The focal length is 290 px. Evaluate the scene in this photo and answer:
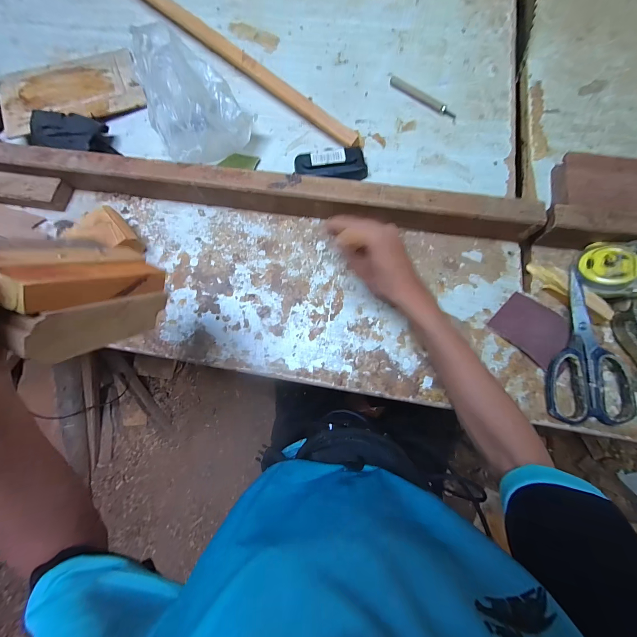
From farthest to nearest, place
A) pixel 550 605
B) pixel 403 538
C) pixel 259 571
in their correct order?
pixel 403 538 → pixel 259 571 → pixel 550 605

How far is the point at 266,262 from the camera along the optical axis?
40.6 cm

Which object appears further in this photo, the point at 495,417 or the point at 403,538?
the point at 495,417

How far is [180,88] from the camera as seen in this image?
0.357 meters

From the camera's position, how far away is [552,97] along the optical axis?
472 millimetres

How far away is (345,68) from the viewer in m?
0.510

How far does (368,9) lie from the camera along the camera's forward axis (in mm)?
552

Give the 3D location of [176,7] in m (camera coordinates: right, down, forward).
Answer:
(-0.251, -0.550, 0.507)

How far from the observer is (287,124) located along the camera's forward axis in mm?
476

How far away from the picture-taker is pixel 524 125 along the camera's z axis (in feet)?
1.507

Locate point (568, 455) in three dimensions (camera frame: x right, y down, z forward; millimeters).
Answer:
(897, 493, 1027)

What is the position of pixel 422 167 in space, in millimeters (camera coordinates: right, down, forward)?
(161, -233, 442)

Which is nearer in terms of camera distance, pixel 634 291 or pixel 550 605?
pixel 550 605

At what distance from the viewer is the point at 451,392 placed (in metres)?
0.309

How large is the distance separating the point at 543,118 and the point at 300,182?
422mm

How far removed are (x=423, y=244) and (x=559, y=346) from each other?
207 millimetres

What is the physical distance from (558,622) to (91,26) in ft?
3.360

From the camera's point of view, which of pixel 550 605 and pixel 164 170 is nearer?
pixel 550 605

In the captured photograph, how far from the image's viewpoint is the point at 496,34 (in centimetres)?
51.8

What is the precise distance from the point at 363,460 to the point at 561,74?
2.363 feet

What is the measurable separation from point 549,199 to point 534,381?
26.2 centimetres

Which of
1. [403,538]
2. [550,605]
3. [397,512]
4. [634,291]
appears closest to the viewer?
[550,605]

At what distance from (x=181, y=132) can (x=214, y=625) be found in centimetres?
49.7
